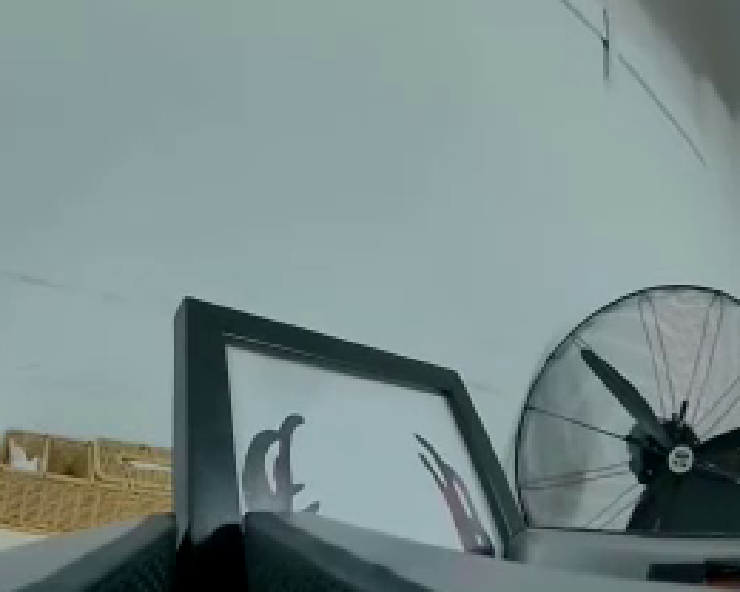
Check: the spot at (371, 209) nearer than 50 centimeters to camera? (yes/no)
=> No
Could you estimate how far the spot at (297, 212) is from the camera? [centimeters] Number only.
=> 69.0
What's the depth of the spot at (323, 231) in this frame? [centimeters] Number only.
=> 71.8
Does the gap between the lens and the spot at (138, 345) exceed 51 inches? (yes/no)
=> No
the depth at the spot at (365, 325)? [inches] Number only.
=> 30.7
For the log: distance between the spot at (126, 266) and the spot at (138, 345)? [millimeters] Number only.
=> 121
